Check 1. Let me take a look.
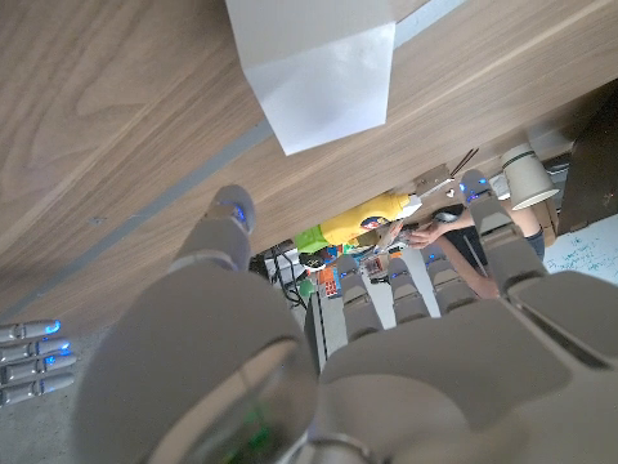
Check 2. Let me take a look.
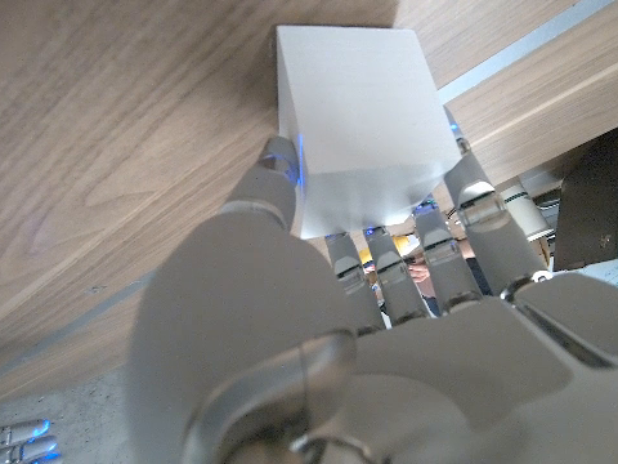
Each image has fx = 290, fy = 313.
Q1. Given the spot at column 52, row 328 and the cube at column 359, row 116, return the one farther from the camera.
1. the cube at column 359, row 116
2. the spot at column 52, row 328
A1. 2

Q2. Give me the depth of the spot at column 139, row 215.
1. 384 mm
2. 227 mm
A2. 2

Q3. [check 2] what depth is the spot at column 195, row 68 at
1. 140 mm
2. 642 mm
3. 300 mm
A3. 1

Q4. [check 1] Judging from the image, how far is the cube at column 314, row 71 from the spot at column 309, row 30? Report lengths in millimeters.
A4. 14 mm

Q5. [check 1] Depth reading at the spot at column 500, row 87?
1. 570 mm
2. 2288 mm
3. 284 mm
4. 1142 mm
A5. 3

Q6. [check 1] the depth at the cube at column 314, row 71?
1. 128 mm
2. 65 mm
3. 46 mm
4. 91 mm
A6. 1

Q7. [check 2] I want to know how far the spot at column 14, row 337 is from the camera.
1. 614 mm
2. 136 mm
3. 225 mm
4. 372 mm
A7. 4

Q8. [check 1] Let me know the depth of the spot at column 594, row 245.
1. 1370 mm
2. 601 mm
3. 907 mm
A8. 1

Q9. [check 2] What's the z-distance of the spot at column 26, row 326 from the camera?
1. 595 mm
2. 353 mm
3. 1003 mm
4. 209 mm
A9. 2

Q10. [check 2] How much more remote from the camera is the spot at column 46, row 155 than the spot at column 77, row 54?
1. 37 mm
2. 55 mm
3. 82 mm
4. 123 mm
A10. 1

